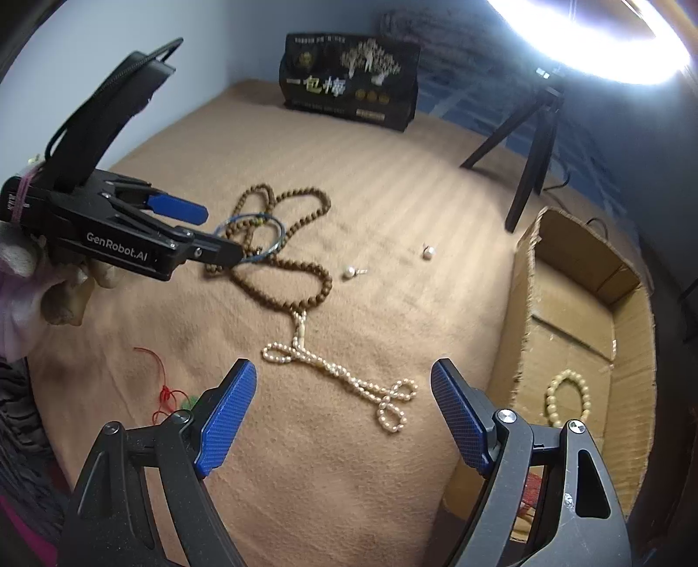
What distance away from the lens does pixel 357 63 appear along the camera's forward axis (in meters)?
0.300

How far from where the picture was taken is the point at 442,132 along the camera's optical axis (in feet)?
1.210

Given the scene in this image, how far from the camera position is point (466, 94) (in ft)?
1.852

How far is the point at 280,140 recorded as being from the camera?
0.340m

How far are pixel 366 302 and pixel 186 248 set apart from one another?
13.4 cm

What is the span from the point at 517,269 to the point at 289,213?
0.223 m

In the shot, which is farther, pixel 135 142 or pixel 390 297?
pixel 135 142

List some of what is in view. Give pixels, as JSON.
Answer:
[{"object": "white pearl string", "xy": [336, 371]}]

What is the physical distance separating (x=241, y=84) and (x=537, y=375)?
2.538 ft

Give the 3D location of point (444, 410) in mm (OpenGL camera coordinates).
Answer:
(41, -49, -96)

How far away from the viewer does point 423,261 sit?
229 millimetres

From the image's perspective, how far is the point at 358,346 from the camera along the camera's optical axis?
0.618 ft

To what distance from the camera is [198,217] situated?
208 mm

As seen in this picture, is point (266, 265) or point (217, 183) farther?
point (217, 183)

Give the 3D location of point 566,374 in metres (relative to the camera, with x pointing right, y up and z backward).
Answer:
(0.192, -0.072, -0.162)

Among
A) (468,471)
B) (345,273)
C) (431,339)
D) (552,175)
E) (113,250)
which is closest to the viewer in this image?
(113,250)

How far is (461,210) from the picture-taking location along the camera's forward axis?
268mm

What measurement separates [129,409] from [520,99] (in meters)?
1.211
